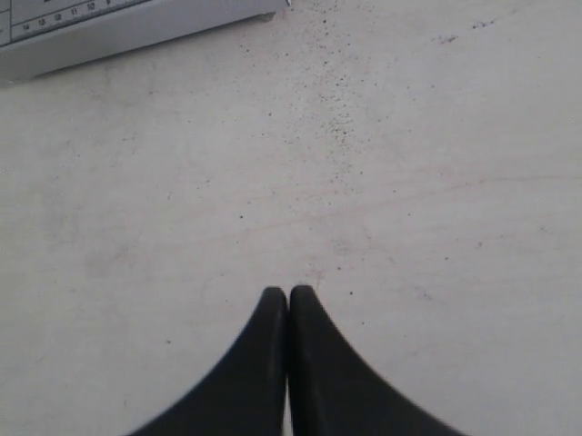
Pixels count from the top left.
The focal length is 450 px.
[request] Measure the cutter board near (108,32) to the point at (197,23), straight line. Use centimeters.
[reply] They're about 5 centimeters apart.
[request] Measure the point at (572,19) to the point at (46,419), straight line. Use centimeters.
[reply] They're about 32 centimeters apart.
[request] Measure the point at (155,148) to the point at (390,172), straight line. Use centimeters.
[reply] They're about 13 centimeters apart.
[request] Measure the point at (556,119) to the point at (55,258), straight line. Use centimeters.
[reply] They're about 26 centimeters apart.
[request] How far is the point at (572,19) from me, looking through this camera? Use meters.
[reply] It's about 0.20 meters away.
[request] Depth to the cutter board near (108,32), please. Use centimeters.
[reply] Roughly 23 centimeters from the viewpoint.
